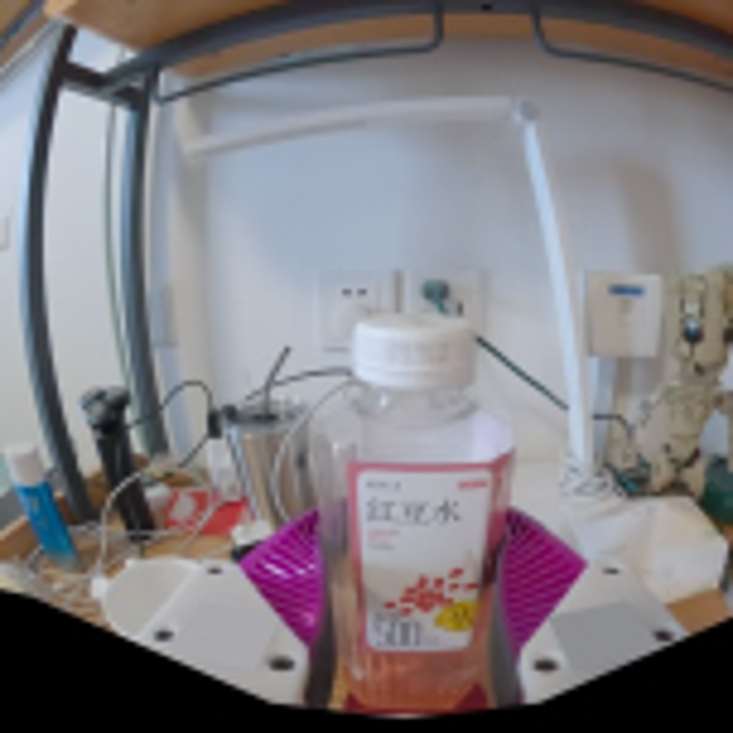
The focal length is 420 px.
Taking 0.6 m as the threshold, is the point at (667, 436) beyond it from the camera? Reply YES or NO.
NO
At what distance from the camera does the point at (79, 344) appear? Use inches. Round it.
That's 22 in.
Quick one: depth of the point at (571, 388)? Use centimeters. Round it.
That's 36 cm.
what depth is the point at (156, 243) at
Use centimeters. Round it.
48 cm or so.
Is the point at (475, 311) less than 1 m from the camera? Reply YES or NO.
YES
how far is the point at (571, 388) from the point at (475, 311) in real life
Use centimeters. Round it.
Around 13 cm.
